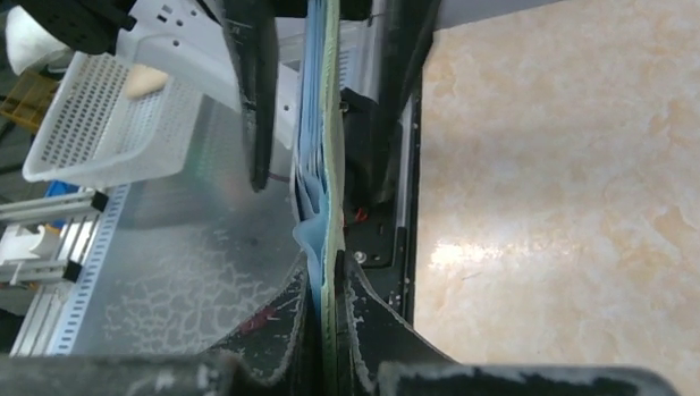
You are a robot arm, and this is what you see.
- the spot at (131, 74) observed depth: 91.5 centimetres
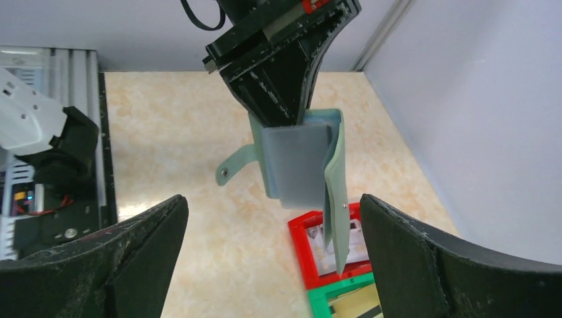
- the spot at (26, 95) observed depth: 31.8 centimetres
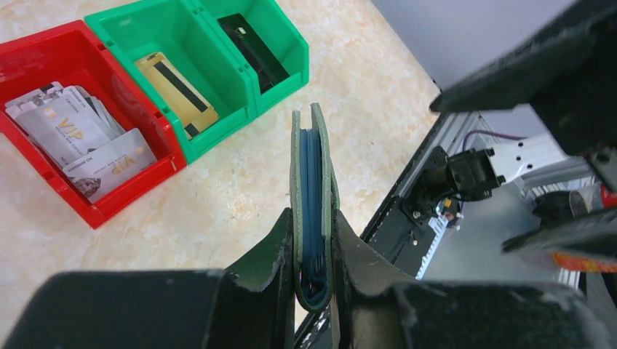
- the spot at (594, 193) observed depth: 72.7 centimetres
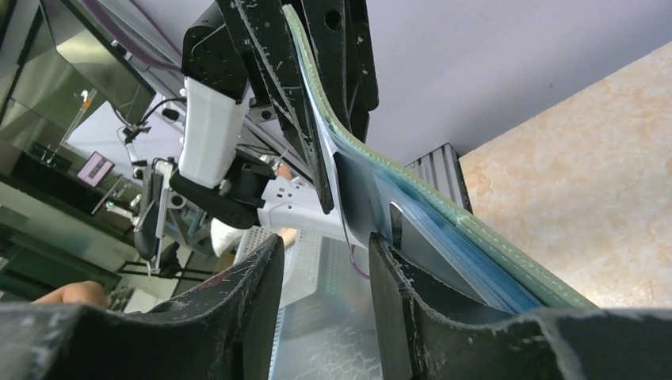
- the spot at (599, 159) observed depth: 48.2 centimetres
